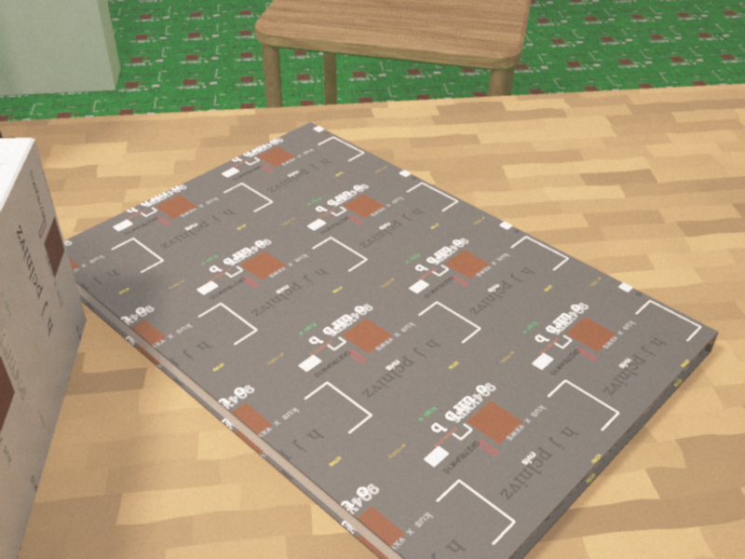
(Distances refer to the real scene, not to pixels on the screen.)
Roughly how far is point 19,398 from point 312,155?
18.5 cm

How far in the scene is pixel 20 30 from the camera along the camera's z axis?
2.014 meters

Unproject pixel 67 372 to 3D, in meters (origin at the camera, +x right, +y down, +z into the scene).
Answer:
(-0.105, 0.032, 0.285)

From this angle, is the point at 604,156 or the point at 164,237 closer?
the point at 164,237

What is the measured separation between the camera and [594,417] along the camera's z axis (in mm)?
263

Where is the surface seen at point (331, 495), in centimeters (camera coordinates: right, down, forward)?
(-1.2, 6.2, 24.0)

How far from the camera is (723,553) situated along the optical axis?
239 mm

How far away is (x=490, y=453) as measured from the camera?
0.252 meters

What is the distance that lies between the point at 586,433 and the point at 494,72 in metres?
1.123

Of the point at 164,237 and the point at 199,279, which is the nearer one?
the point at 199,279

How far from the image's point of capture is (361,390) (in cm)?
27.1

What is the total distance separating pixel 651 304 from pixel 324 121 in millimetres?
198

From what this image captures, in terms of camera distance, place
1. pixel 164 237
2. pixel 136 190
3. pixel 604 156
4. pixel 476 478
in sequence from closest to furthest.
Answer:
pixel 476 478, pixel 164 237, pixel 136 190, pixel 604 156

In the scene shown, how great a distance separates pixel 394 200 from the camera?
0.354 meters

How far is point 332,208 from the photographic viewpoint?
0.349 m

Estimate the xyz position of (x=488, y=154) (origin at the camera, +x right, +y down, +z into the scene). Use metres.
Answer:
(0.057, -0.061, 0.405)

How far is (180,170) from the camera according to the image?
390 mm

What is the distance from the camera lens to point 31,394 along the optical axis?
249mm

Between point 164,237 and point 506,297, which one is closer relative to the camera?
point 506,297

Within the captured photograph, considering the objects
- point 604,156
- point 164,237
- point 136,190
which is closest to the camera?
point 164,237

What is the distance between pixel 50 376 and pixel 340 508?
10.4 centimetres

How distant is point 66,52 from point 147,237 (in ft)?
6.353

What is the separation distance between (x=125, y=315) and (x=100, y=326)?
1.7 centimetres
